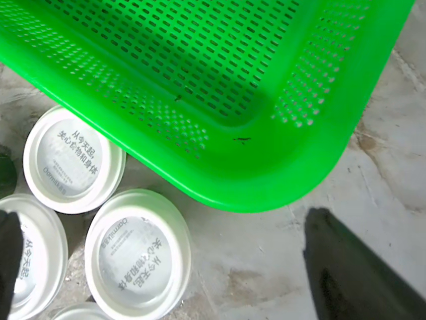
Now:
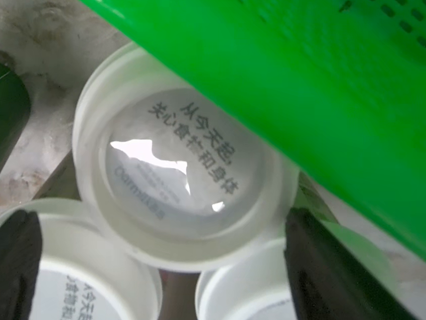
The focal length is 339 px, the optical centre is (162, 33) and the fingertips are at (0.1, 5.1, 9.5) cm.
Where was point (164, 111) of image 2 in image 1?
[65, 136]
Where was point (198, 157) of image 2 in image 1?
[79, 157]
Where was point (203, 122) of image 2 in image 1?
[81, 139]
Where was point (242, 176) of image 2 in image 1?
[99, 164]
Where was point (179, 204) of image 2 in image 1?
[71, 182]
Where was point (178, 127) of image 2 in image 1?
[71, 144]
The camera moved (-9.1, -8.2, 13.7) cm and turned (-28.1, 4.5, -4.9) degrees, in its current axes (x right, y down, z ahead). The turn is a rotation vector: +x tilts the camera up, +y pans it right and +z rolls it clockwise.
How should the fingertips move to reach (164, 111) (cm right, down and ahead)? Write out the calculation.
Same point in image 1: (65, 136)
Lens distortion: small
With the camera's turn undone = (65, 136) rotated by (28.1, -4.5, 4.9) degrees = (36, -44)
Shift in y = -44 - 111 = -155 px
Pixels from centre = -44 - 33 = -77 px
Depth = (focal length · move down - pixels from centre · move ahead) / shift = (339 · (-8.2) - (-77) · 13.7) / (-155) = (-2779.8 - (-1054.9)) / (-155) = -1724.9 / (-155) = 11.1 cm
Right of the camera ≈ 0.1 cm
Down from the camera ≈ 2.4 cm
Offset = (right, down, depth) - fingertips = (0.1, 2.4, 11.1) - (0.1, 5.1, 9.5) = (0.0, -2.7, 1.6) cm
Would the fingertips close on that exact spot? no
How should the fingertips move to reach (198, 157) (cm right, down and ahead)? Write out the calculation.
Same point in image 1: (79, 157)
Lens distortion: small
With the camera's turn undone = (79, 157) rotated by (28.1, -4.5, 4.9) degrees = (51, -22)
Shift in y = -22 - 157 = -179 px
Pixels from centre = -22 - 33 = -55 px
Depth = (focal length · move down - pixels from centre · move ahead) / shift = (339 · (-8.2) - (-55) · 13.7) / (-179) = (-2779.8 - (-753.5)) / (-179) = -2026.3 / (-179) = 11.3 cm
Right of the camera ≈ 1.2 cm
Down from the camera ≈ 3.8 cm
Offset = (right, down, depth) - fingertips = (1.2, 3.8, 11.3) - (0.1, 5.1, 9.5) = (1.1, -1.3, 1.8) cm
Would the fingertips close on that exact spot? no
